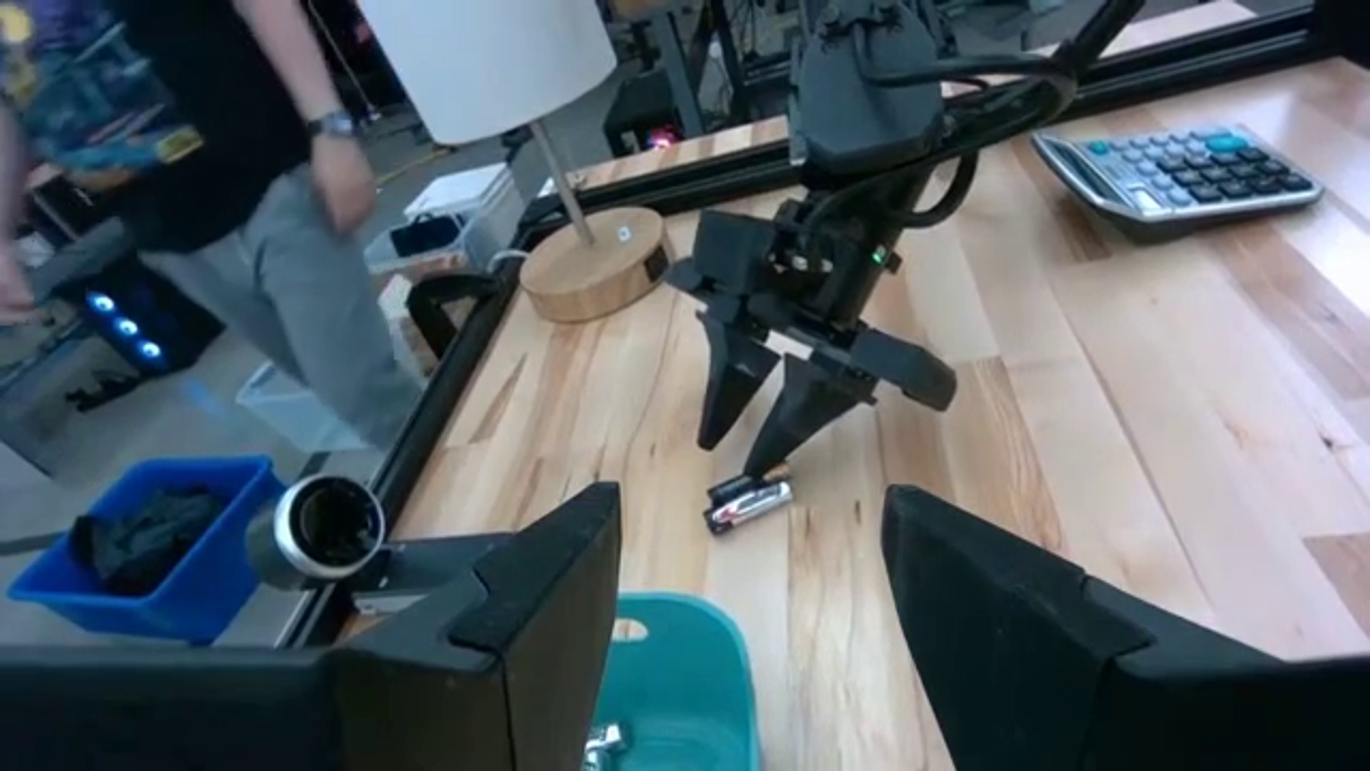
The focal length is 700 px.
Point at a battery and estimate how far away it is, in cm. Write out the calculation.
Pixel: (767, 495)
Edge pixels: (709, 524), (790, 489)
Span in pixels = √((790 - 709)² + (524 - 489)²) = 88 px
Actual span ≈ 4.8 cm
Depth = focal length × actual span / span in pixels = 700 × 4.8 / 88 = 38.2 cm
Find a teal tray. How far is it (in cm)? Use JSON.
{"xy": [677, 697], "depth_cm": 29.5}
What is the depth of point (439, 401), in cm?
55.3
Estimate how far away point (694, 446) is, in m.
0.441
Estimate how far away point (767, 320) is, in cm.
37.2
